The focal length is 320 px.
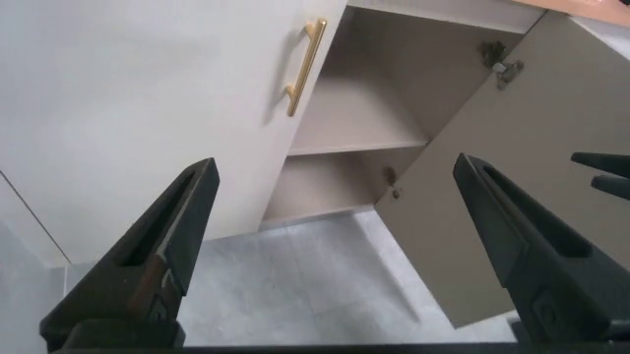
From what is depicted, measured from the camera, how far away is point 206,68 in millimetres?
368

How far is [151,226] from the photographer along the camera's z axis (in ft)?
0.286

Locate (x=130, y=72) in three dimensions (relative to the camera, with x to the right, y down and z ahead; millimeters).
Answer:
(-194, -115, 338)

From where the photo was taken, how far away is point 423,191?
0.806m

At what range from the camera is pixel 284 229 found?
0.964 m

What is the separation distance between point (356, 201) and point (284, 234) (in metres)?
0.236

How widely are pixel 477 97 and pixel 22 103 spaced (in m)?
0.714

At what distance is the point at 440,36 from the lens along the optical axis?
71.4 cm

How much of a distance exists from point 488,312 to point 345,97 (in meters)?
0.590

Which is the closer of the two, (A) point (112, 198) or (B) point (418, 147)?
(A) point (112, 198)

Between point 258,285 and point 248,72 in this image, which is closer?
point 248,72

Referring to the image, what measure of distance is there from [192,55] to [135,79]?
6.7 centimetres

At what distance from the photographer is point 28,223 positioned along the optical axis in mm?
480

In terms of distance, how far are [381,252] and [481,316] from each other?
1.160 ft

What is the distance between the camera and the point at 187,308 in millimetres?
760

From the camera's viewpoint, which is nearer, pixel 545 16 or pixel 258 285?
pixel 545 16

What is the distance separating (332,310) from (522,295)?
0.856m

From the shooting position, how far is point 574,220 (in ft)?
1.771

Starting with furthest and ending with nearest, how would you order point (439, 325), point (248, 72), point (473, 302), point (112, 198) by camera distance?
1. point (439, 325)
2. point (473, 302)
3. point (112, 198)
4. point (248, 72)

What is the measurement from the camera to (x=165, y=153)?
465mm

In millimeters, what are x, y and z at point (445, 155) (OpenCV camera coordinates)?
(303, -56, 736)

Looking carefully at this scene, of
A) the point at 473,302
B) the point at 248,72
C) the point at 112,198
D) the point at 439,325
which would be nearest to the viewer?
the point at 248,72

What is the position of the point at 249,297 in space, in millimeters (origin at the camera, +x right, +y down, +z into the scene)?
(-165, 302, 826)
